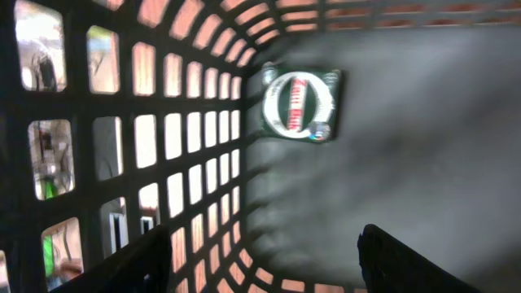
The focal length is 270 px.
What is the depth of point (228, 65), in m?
0.20
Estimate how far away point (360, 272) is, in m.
0.25
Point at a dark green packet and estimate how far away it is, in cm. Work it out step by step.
Position in the image: (301, 100)
Edge pixels: (263, 100), (337, 107)
Apparent size = sqrt((337 - 263)**2 + (107 - 100)**2) = 74 px
Real size ~ 6.2 cm
Distance = focal length * real size / apparent size = 270 * 6.2 / 74 = 22.6 cm
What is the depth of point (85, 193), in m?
0.10
